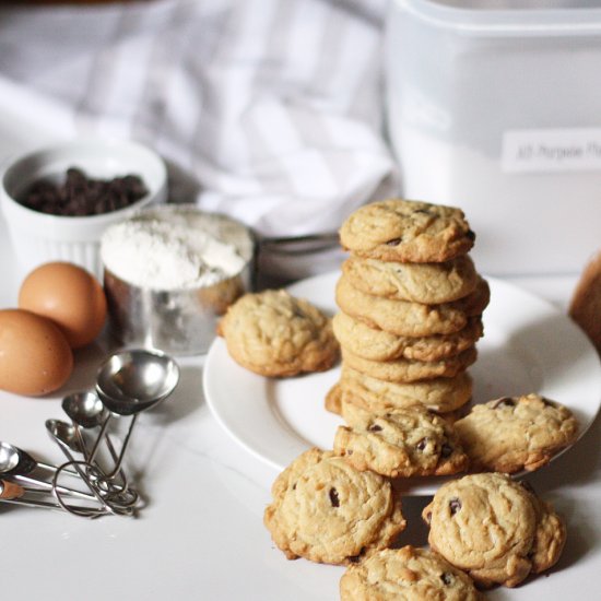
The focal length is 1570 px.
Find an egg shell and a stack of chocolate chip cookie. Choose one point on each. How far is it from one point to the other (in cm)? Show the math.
Egg shell: pixel (66, 299), depth ≈ 82.9 cm
Stack of chocolate chip cookie: pixel (407, 308), depth ≈ 72.8 cm
Gap in the image plane ≈ 17.3 cm
Depth gap = 82.9 - 72.8 = 10.1 cm
Straight-line distance = √(gap in the image plane² + depth gap²) = √(17.3² + 10.1²) = 20.0 cm
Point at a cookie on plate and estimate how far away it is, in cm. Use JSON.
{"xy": [411, 311], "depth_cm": 72.7}
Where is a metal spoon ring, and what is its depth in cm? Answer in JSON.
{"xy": [77, 508], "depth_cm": 74.6}
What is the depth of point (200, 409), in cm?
81.9
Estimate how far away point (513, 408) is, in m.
0.74
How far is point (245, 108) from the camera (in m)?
0.99
